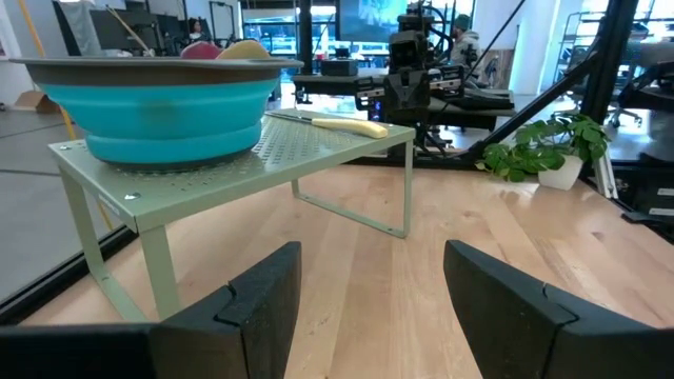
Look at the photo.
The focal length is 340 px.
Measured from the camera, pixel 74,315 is 33.3 cm away.
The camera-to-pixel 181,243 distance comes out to 45.8 cm.
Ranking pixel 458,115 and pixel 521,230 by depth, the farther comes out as pixel 458,115.
